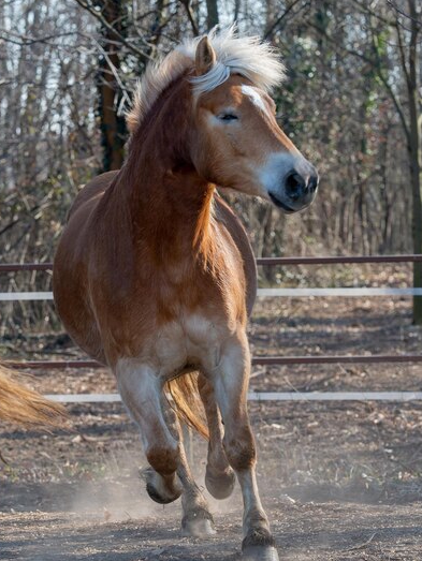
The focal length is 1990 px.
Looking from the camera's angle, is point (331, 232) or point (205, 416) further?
point (331, 232)

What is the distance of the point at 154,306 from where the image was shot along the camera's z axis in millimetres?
9069

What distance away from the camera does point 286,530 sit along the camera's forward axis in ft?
34.0

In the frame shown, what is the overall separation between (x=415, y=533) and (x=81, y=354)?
12.9 meters

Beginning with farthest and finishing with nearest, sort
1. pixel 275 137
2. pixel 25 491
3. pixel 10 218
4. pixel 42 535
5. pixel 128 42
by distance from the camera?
pixel 10 218, pixel 128 42, pixel 25 491, pixel 42 535, pixel 275 137

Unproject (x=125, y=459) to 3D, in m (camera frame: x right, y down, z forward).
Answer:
(-0.66, 1.38, 15.35)

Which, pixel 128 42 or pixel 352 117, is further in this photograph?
pixel 352 117

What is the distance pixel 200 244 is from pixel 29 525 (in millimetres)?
3168

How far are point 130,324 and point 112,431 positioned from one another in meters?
8.07

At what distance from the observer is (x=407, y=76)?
974 inches

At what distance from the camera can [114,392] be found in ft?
64.9

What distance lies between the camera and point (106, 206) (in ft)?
33.0

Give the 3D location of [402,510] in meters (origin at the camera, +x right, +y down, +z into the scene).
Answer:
(1.10, 1.33, 11.51)

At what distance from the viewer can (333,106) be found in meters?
34.3

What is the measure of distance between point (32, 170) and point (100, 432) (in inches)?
420

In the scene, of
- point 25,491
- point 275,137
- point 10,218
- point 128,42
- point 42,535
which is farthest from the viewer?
point 10,218

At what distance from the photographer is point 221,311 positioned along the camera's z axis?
30.1 feet

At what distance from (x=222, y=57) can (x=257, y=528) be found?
2.13 meters

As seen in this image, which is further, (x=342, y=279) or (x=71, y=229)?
(x=342, y=279)

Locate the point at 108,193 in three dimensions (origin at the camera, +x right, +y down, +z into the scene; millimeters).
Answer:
(-522, -445, 10182)

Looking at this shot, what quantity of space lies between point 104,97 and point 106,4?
1.88 meters

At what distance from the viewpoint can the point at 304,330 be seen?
1054 inches

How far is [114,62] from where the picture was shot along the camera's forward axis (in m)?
20.6
